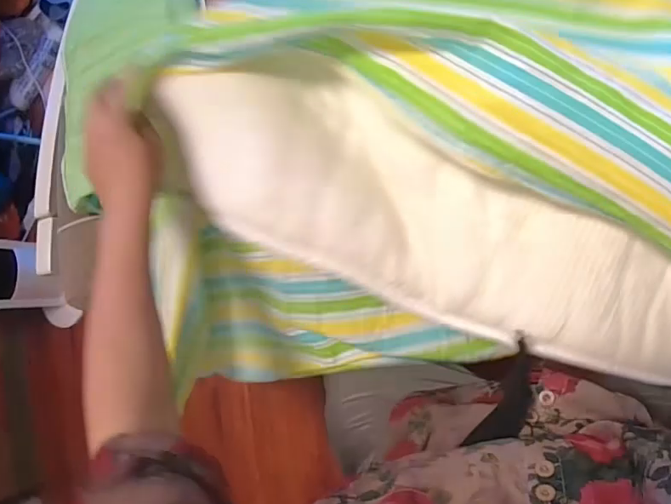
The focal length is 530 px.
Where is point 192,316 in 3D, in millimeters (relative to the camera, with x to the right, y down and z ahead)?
(-171, 67, 597)

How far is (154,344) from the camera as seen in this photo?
40.0 cm

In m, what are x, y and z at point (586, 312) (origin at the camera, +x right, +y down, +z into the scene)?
(0.191, 0.045, 0.365)

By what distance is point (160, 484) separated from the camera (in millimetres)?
290

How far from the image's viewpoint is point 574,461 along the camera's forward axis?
0.942 feet

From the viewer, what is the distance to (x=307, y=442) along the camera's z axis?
1.143 m

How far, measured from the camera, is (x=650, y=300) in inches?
14.53

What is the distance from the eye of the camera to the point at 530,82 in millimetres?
320

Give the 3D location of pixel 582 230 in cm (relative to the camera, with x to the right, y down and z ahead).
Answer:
(18.5, -1.9, 36.6)

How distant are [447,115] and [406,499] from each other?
255 mm

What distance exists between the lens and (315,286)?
0.553 meters

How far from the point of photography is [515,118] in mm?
329

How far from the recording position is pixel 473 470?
30.1cm
